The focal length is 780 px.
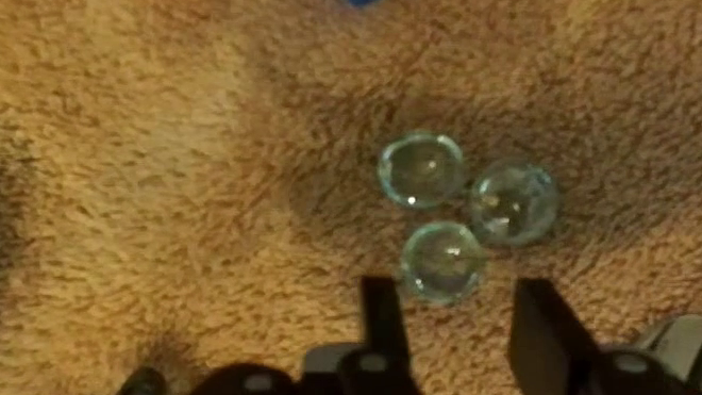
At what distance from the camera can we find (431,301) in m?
0.18

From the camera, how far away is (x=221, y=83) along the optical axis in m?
0.17

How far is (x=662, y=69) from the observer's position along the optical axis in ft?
0.59

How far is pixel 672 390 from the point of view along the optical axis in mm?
121

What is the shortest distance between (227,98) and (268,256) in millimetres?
37

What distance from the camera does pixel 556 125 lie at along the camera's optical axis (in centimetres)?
18.0

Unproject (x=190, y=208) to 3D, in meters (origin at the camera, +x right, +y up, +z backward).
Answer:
(-0.036, -0.002, -0.174)

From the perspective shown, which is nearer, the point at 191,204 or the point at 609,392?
the point at 609,392

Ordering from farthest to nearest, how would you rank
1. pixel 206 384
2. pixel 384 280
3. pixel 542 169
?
pixel 542 169 > pixel 384 280 > pixel 206 384

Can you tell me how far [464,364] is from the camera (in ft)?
0.61

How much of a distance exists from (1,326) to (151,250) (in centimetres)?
4.0

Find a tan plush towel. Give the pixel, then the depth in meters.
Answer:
(104, 52), 0.170 meters

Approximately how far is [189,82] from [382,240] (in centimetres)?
5.6

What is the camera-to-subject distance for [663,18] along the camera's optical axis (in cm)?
17.8

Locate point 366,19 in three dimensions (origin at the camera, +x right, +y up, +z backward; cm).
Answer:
(0.3, 3.8, -17.2)

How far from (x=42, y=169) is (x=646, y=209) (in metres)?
0.14

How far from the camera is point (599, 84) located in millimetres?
179

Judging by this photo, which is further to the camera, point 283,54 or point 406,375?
point 283,54
